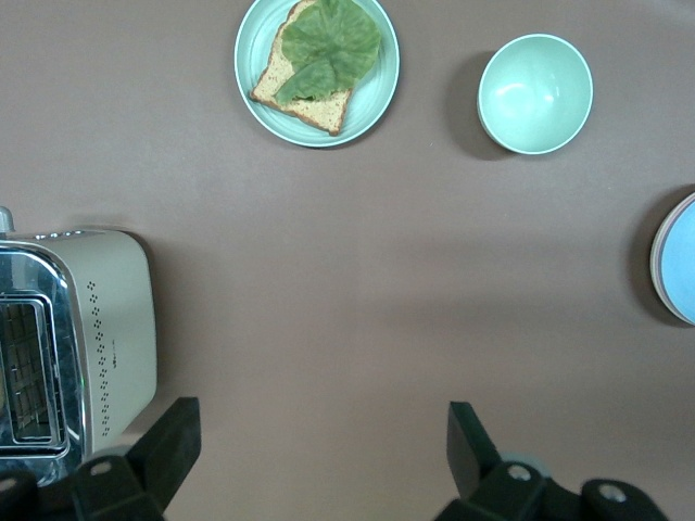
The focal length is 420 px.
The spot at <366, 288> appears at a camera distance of 566 mm.
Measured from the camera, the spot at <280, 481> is 608 mm away.
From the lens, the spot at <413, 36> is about 521 mm away.
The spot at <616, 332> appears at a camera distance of 585 mm.
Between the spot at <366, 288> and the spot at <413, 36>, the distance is 324 mm.
